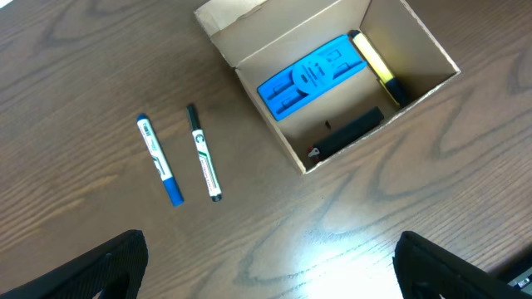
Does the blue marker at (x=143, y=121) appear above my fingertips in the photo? yes
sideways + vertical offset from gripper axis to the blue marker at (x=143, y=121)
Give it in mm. 176 millimeters left, then 59 millimeters down
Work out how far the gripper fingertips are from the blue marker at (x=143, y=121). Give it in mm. 341 millimeters
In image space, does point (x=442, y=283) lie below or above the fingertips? below
